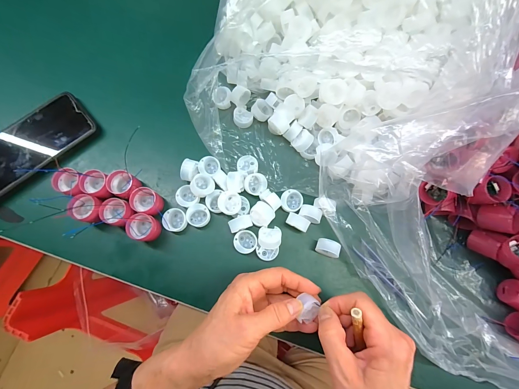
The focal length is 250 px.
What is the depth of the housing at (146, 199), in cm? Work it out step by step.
Opposite edges: (128, 201), (164, 201)
Actual size ≈ 4.2 cm
Apparent size = 164 − 128 = 36 px
Depth = focal length × actual size ÷ apparent size = 250 × 4.2 ÷ 36 = 29.2 cm
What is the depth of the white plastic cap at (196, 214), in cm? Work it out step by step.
Opposite edges: (185, 215), (210, 215)
Actual size ≈ 3.0 cm
Apparent size = 210 − 185 = 25 px
Depth = focal length × actual size ÷ apparent size = 250 × 3.0 ÷ 25 = 30.0 cm
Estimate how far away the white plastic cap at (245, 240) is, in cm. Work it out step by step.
Opposite edges: (245, 229), (245, 254)
Actual size ≈ 2.9 cm
Apparent size = 254 − 229 = 25 px
Depth = focal length × actual size ÷ apparent size = 250 × 2.9 ÷ 25 = 29.0 cm
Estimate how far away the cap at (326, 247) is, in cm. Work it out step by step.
Opposite edges: (316, 244), (340, 251)
Actual size ≈ 3.0 cm
Apparent size = √((340 − 316)² + (251 − 244)²) = 25 px
Depth = focal length × actual size ÷ apparent size = 250 × 3.0 ÷ 25 = 30.0 cm
